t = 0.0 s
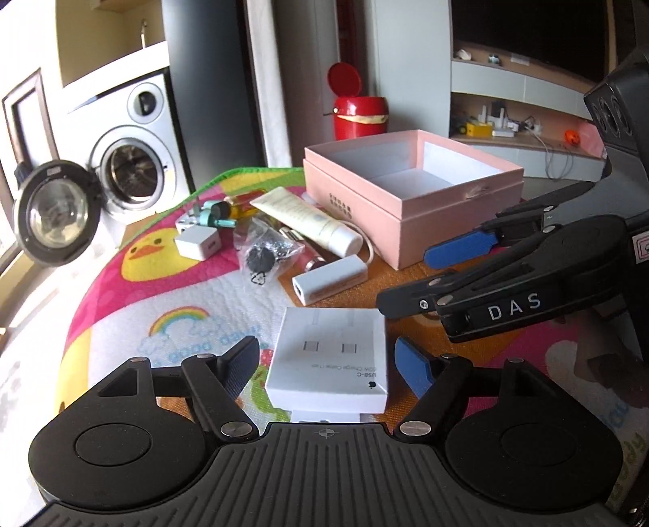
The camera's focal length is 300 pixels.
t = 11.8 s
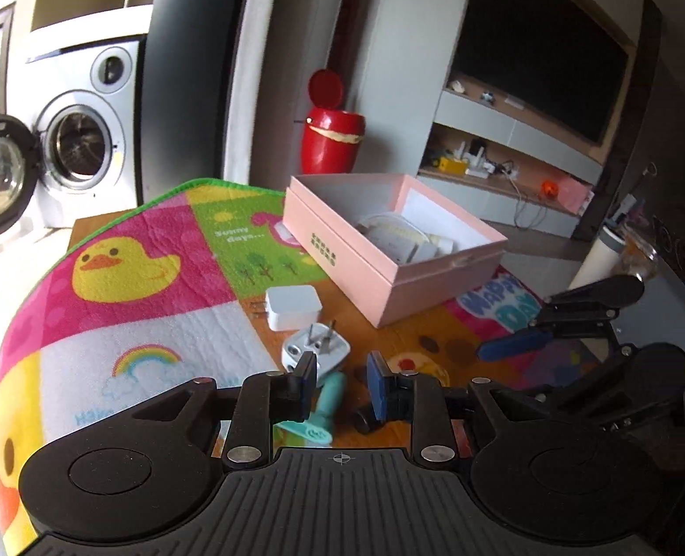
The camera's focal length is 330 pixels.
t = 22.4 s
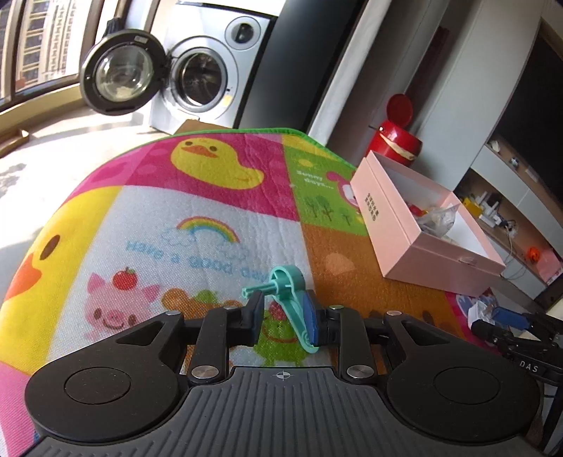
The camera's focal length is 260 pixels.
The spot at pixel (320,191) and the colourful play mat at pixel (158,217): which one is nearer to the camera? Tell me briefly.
The colourful play mat at pixel (158,217).
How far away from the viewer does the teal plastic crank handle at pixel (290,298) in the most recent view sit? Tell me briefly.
Close to 18.7 centimeters.
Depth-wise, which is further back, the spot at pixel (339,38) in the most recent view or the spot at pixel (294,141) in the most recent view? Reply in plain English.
Farther: the spot at pixel (339,38) in the most recent view
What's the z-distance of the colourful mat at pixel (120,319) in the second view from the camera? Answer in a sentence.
The camera is 23.1 centimeters from the colourful mat at pixel (120,319) in the second view.
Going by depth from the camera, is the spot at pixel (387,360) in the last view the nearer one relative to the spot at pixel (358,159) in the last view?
Yep.
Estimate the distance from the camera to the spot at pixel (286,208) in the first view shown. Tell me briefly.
Around 30.6 centimeters.
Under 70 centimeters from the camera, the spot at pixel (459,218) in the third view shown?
Yep.
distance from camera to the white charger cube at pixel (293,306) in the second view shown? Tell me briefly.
Depth: 26.9 centimeters.
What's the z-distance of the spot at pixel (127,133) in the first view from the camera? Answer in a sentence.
The depth is 104.6 centimeters.
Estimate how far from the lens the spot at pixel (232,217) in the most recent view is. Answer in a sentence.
It's roughly 25.2 centimeters from the lens.
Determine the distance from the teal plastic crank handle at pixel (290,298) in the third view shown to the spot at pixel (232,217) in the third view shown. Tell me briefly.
Approximately 10.5 centimeters.
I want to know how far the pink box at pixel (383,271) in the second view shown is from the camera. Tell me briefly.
Roughly 27.3 centimeters from the viewpoint.
